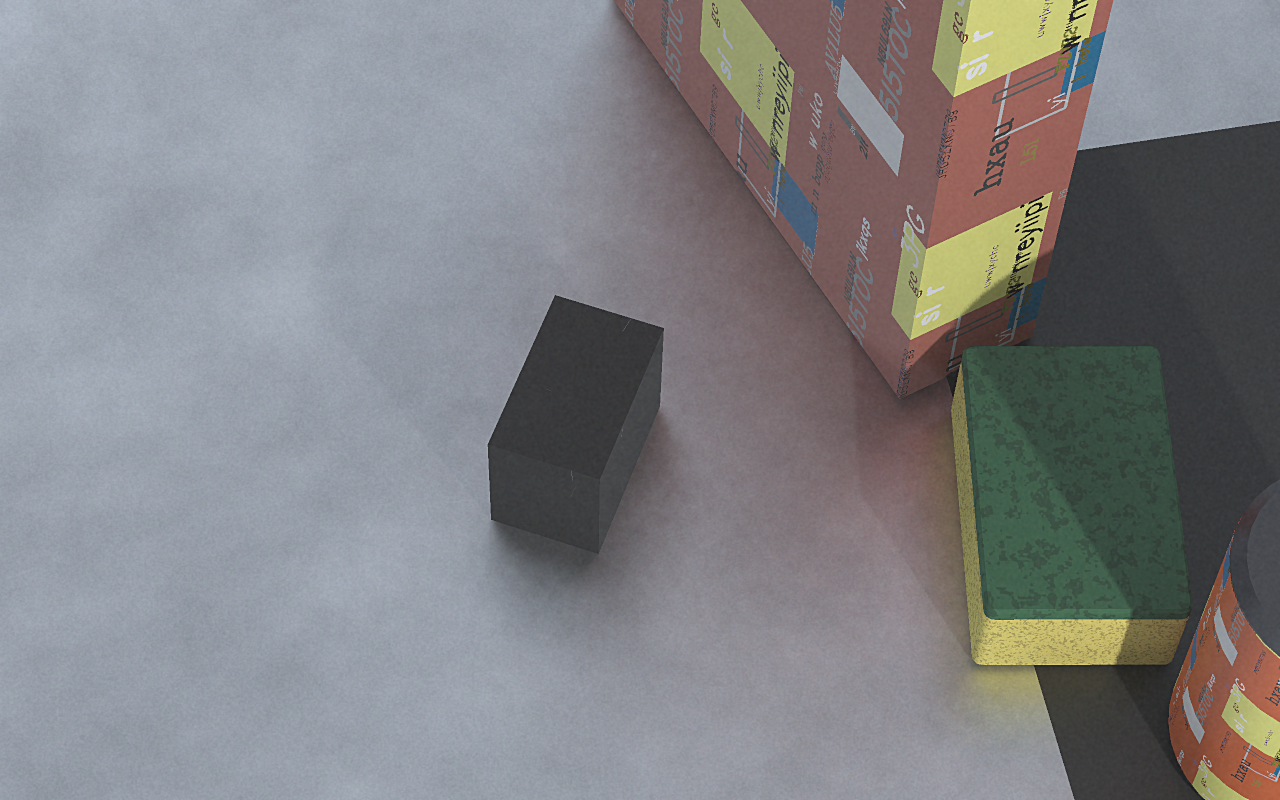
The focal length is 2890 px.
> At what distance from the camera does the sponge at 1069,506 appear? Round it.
Approximately 36 in.
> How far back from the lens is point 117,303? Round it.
Looks like 39 in.
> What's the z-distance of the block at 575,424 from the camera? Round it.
36 in or so.
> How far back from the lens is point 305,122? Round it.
About 41 in from the camera.
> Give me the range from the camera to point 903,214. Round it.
Maybe 36 in.
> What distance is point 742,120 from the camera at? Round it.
Somewhere near 40 in.
